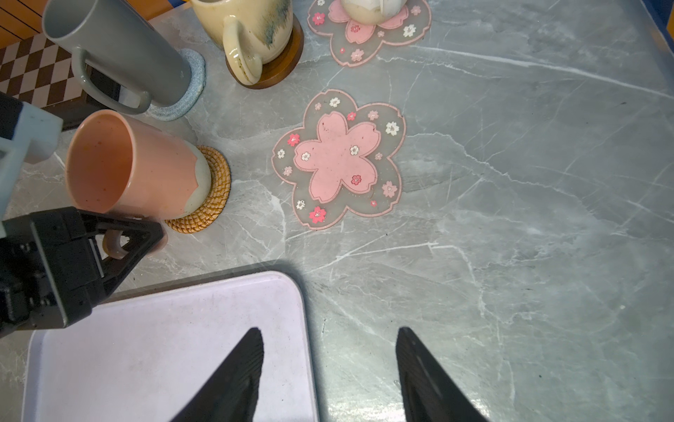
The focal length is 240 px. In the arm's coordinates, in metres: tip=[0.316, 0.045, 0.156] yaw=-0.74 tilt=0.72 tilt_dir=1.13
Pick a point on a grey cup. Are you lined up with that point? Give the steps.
Grey cup: pixel (108, 37)
Where the gripper would land if it went straight down: (367, 296)
Error right in the image: about -0.250 m
Error up in the image: about 0.237 m
Image right, in the arm's axes = (cos(yaw), sin(yaw)) = (cos(-0.74), sin(-0.74)) = (0.738, -0.674)
Image up, in the arm's axes = (-sin(yaw), cos(yaw)) = (0.674, 0.738)
Move = error right * image right + error up * image up = -0.250 * (0.738, -0.674) + 0.237 * (0.674, 0.738) = (-0.025, 0.343) m
Target = tip + move = (0.316, 0.045) + (-0.025, 0.343) = (0.291, 0.388) m
Length of the move = sqrt((-0.025)^2 + 0.343^2) = 0.344 m
Lined up (within 0.02 m)? 0.344 >= 0.02, so no
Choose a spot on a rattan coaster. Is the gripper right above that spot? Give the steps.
Rattan coaster: pixel (193, 223)
Where the gripper would land if it went straight down: (367, 296)
Error right in the image: about -0.211 m
Error up in the image: about 0.070 m
Image right, in the arm's axes = (cos(yaw), sin(yaw)) = (cos(-0.74), sin(-0.74)) = (0.738, -0.674)
Image up, in the arm's axes = (-sin(yaw), cos(yaw)) = (0.674, 0.738)
Move = error right * image right + error up * image up = -0.211 * (0.738, -0.674) + 0.070 * (0.674, 0.738) = (-0.109, 0.194) m
Target = tip + move = (0.316, 0.045) + (-0.109, 0.194) = (0.207, 0.239) m
Length of the move = sqrt((-0.109)^2 + 0.194^2) = 0.223 m
Lined up (within 0.02 m)? 0.223 >= 0.02, so no
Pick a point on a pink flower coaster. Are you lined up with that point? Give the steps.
Pink flower coaster: pixel (331, 157)
Where the gripper would land if it went straight down: (367, 296)
Error right in the image: about -0.038 m
Error up in the image: about 0.137 m
Image right, in the arm's axes = (cos(yaw), sin(yaw)) = (cos(-0.74), sin(-0.74)) = (0.738, -0.674)
Image up, in the arm's axes = (-sin(yaw), cos(yaw)) = (0.674, 0.738)
Move = error right * image right + error up * image up = -0.038 * (0.738, -0.674) + 0.137 * (0.674, 0.738) = (0.064, 0.127) m
Target = tip + move = (0.316, 0.045) + (0.064, 0.127) = (0.380, 0.172) m
Length of the move = sqrt(0.064^2 + 0.127^2) = 0.142 m
Lined up (within 0.02 m)? 0.142 >= 0.02, so no
